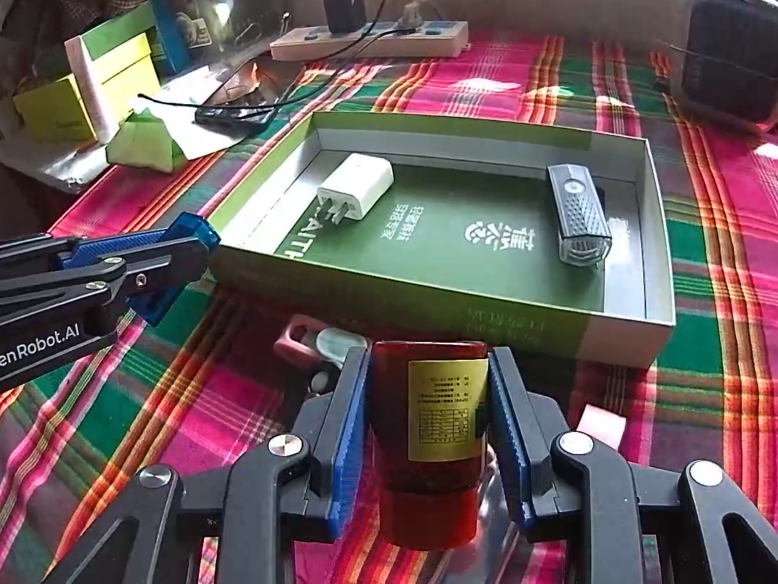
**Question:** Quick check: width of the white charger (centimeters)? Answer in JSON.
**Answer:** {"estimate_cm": 4.7}

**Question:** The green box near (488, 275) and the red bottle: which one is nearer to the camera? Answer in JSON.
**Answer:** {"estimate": "red bottle"}

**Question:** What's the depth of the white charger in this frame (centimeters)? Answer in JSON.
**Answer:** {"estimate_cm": 26.4}

